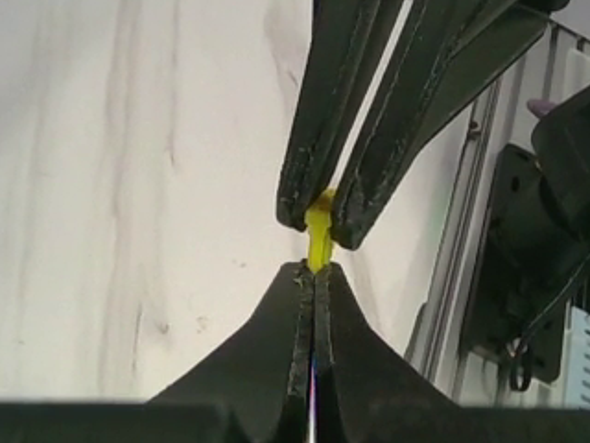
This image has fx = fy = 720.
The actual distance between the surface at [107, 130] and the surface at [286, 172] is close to 14.3 in.
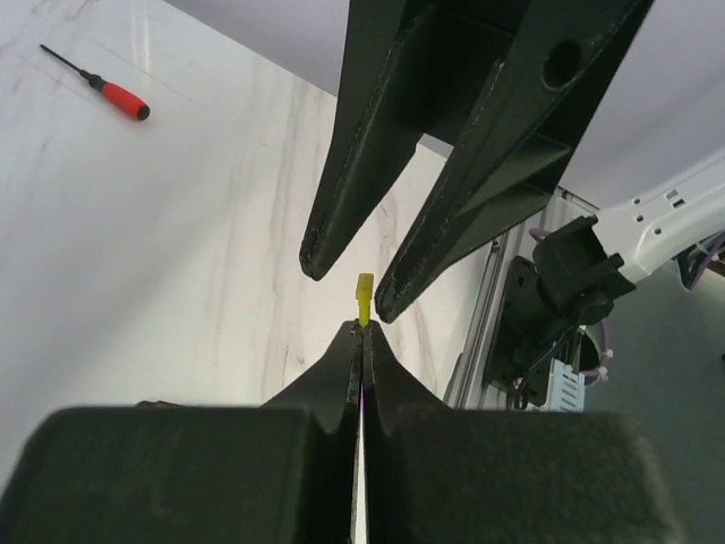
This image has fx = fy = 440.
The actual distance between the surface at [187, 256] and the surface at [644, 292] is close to 24.4 in.
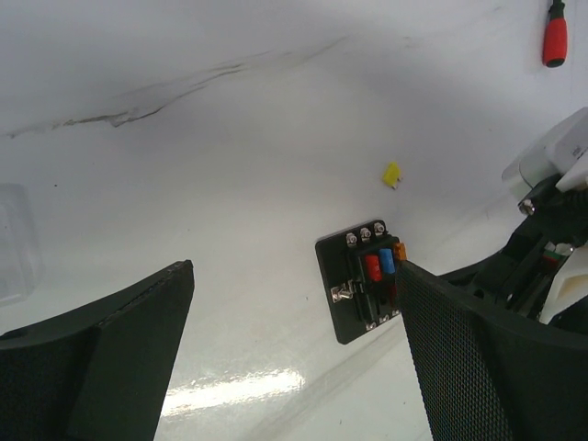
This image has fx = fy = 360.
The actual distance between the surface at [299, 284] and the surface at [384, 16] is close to 9.6 in.
